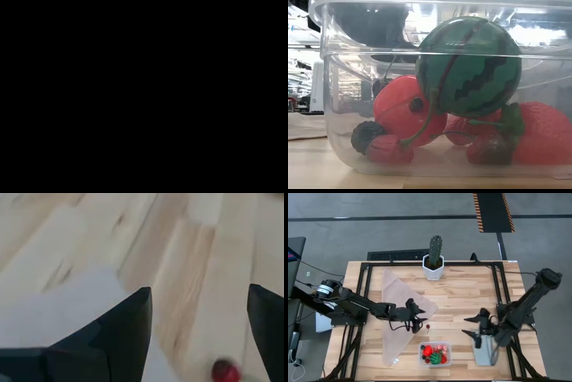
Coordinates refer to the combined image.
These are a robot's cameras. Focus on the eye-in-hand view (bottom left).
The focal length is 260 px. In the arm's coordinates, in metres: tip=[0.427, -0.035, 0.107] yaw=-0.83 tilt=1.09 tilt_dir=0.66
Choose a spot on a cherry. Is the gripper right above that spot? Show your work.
Cherry: at (224, 372)
Going straight down, the gripper lands at: (167, 376)
Error right in the picture ≈ 0.040 m
Error up in the picture ≈ 0.000 m
Picture right, in the arm's axes = (cos(yaw), sin(yaw)) = (cos(-0.83), sin(-0.83)) = (0.675, -0.738)
Picture up, in the arm's axes = (-sin(yaw), cos(yaw)) = (0.738, 0.675)
Move = error right × picture right + error up × picture up = 0.040 × (0.675, -0.738) + 0.000 × (0.738, 0.675) = (0.027, -0.030) m
Target = tip + move = (0.427, -0.035) + (0.027, -0.030) = (0.454, -0.065) m
Distance to move = √(0.027² + (-0.030)²) = 0.040 m
Lined up (within 0.02 m)? 0.040 ≥ 0.02, so no
